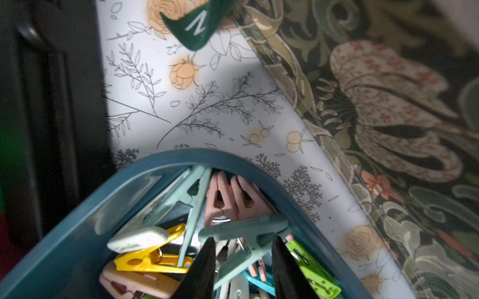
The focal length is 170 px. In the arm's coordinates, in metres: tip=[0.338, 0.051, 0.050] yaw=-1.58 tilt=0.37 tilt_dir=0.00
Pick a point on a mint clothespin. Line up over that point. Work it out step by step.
Mint clothespin: pixel (243, 227)
Spot straight below the gripper: (242, 239)
Gap right in the image ≈ 0.000 m
Gap up in the image ≈ 0.007 m
Image right, in the arm's axes = (cos(yaw), sin(yaw)) = (cos(-1.58), sin(-1.58)) = (-0.009, -1.000)
Image up, in the arm's axes = (-sin(yaw), cos(yaw)) = (1.000, -0.009)
Move = gap right * image right + gap up * image up = 0.000 * (-0.009, -1.000) + 0.007 * (1.000, -0.009) = (0.007, 0.000) m
New position = tip + move = (0.338, 0.051) + (0.007, 0.000) = (0.345, 0.051) m
Length of the move = sqrt(0.007^2 + 0.000^2) = 0.007 m
Lined up already (within 0.02 m)? 0.007 < 0.02, so yes
